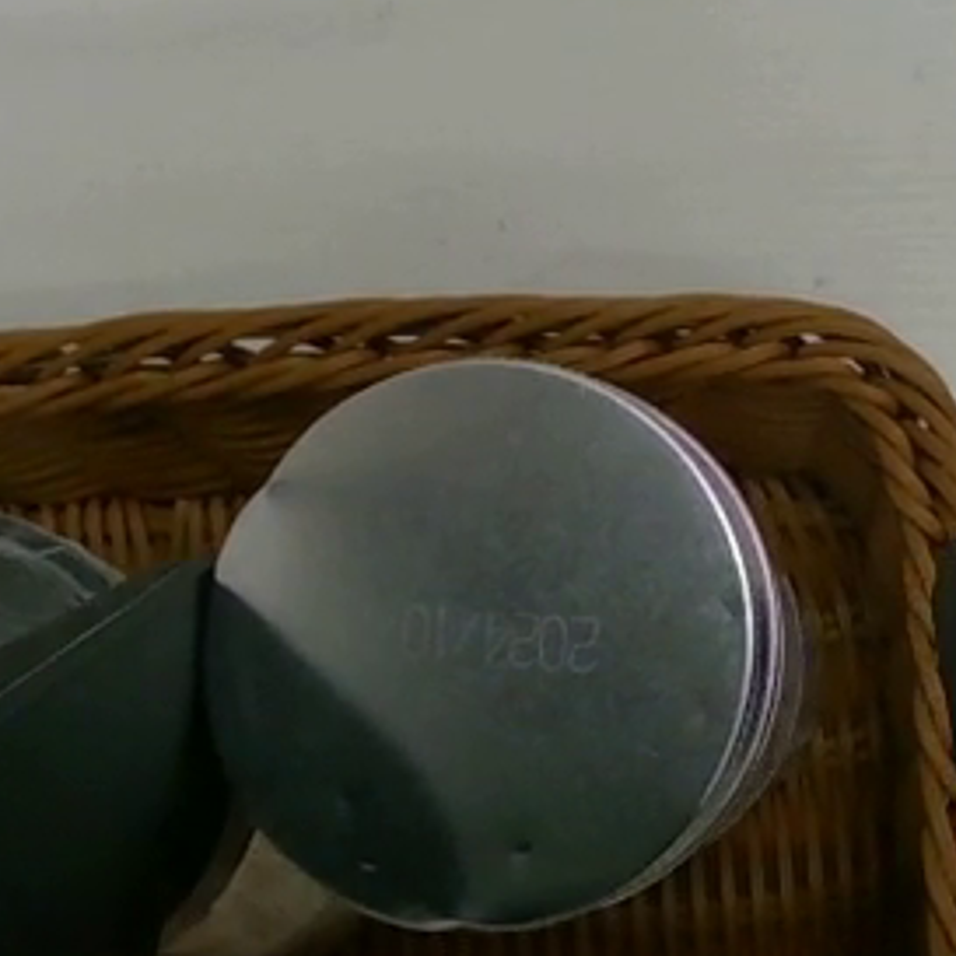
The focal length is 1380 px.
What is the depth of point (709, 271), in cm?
31.7
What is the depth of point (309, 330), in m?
0.259
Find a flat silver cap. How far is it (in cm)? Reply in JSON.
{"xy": [499, 642], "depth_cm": 13.3}
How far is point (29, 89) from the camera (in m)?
0.356
